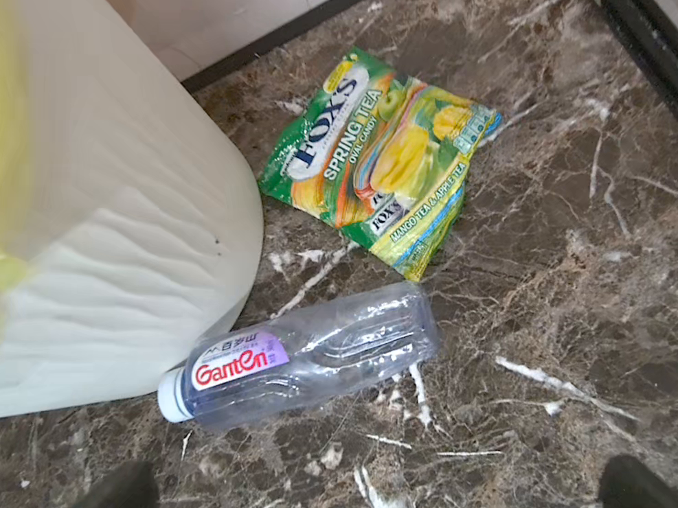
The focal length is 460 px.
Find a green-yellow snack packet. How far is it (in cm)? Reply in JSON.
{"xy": [367, 165], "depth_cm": 33.0}
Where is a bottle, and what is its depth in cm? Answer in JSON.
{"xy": [331, 349], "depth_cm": 27.0}
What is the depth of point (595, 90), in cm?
33.5
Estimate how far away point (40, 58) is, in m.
0.164
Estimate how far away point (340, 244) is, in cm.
34.6
